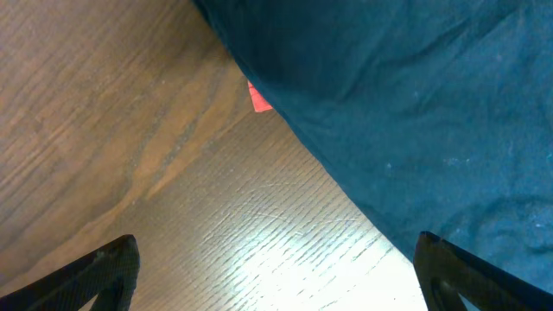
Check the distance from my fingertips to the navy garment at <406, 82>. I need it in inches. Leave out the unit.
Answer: 6.6
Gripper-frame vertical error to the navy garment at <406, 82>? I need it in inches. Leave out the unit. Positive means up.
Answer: 1.4
